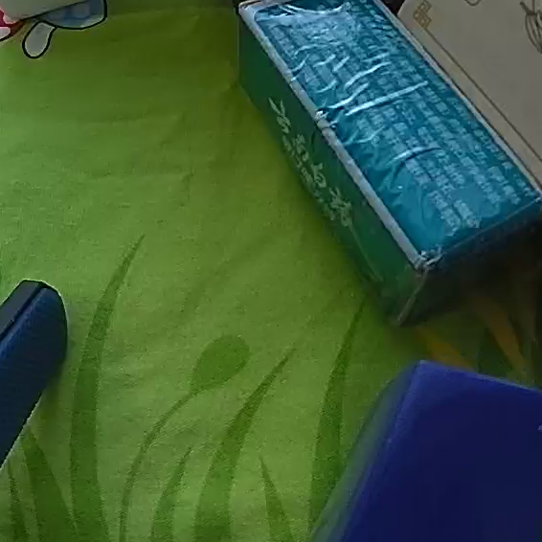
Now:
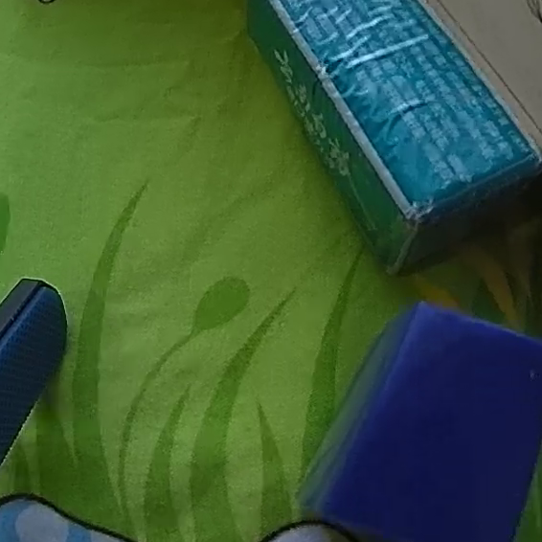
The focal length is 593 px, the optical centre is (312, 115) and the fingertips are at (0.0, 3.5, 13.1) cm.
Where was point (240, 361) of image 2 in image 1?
[241, 420]
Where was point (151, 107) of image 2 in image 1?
[143, 163]
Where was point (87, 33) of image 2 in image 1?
[76, 87]
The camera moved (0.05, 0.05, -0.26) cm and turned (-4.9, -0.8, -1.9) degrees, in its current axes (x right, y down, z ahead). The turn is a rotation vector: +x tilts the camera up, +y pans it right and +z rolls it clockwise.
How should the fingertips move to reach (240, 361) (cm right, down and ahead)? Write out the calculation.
Match in image 1: (241, 420)
Lens distortion: too large to triangulate
Depth by eye ≈ 10.6 cm
Right of the camera ≈ -1.4 cm
Down from the camera ≈ 4.7 cm
From the fingertips = (right, down, depth) - fingertips = (-1.4, 4.7, 10.6) - (0.0, 3.5, 13.1) = (-1.4, 1.2, -2.5) cm
Would closing now pinch that exact spot? maybe
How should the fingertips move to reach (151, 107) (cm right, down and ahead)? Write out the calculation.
Match in image 1: (143, 163)
Lens distortion: small
With the camera's turn undone = (143, 163) rotated by (4.9, 0.8, 1.9) degrees = (152, 107)
Parallax in x = 152 - 151 = 1 px, too small to triangulate
Depth by eye ≈ 13.8 cm
Right of the camera = (x - centre x) · depth / focal length = (151 - 312) · 13.8 / 593 = -3.7 cm
Down from the camera = (y - centre y) · depth / focal length = (107 - 115) · 13.8 / 593 = -0.2 cm
From the fingertips = (right, down, depth) - fingertips = (-3.7, -0.2, 13.8) - (0.0, 3.5, 13.1) = (-3.7, -3.7, 0.7) cm
Would closing now pinch that exact spot? no
